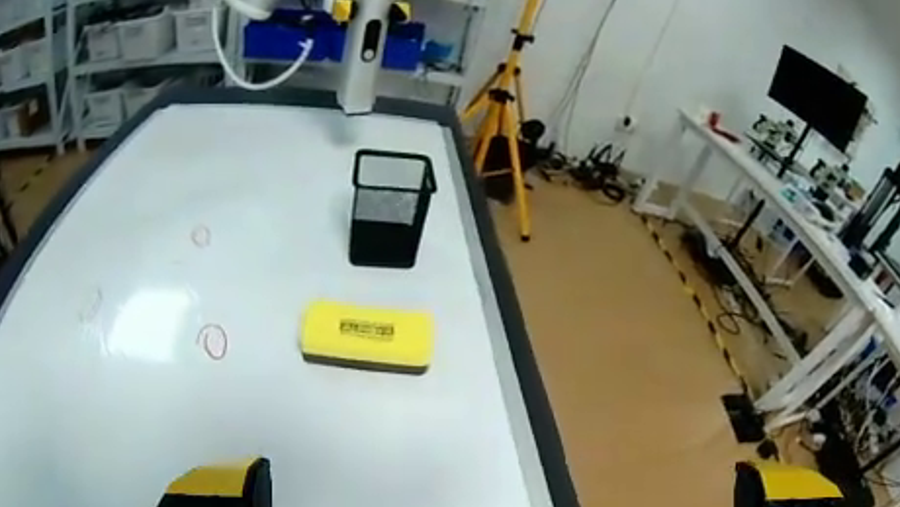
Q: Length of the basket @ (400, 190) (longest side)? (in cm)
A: 11.9cm.
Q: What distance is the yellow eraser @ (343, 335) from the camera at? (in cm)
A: 31.3cm.
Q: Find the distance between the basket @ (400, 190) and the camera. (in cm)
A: 36.2cm.
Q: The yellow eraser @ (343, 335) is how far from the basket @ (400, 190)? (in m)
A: 0.140m.
